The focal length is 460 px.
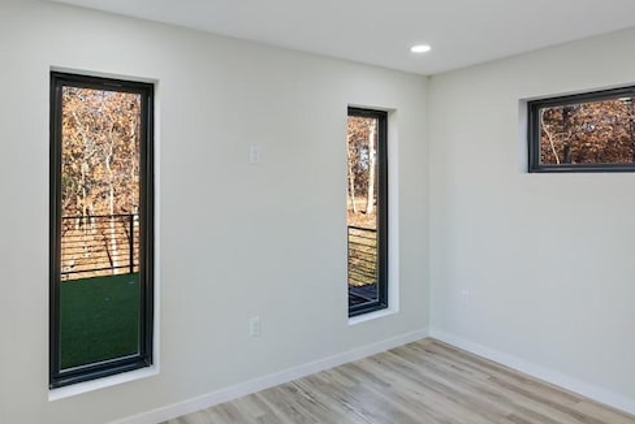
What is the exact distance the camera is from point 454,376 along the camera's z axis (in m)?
3.51

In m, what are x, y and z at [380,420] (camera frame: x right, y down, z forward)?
(0.38, 1.28, 2.88)

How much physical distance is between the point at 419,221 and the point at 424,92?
1177mm

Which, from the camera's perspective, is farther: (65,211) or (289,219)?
(289,219)

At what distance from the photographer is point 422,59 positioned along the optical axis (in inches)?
140

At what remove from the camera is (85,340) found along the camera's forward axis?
279 cm

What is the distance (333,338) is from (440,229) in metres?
1.40

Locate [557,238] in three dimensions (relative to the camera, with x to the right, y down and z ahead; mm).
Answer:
(1723, 187, 3363)

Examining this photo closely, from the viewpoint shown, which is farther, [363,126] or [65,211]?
[363,126]

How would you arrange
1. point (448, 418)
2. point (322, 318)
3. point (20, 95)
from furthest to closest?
point (322, 318), point (448, 418), point (20, 95)

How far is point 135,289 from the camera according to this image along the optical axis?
2.84 metres

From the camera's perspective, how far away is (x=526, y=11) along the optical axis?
2562 mm

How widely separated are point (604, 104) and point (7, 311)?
3.89 m

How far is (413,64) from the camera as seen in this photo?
3.71m

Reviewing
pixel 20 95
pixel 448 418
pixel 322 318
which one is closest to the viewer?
pixel 20 95

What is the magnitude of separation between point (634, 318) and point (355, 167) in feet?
7.12

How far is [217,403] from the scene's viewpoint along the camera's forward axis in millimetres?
3019

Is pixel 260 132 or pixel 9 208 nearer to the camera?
pixel 9 208

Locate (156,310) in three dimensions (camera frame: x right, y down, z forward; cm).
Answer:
(-99, 60, 279)

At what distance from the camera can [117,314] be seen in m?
2.84

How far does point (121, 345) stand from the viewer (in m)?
2.86

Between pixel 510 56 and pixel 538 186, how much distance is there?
3.34 ft

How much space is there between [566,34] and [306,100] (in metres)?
1.78
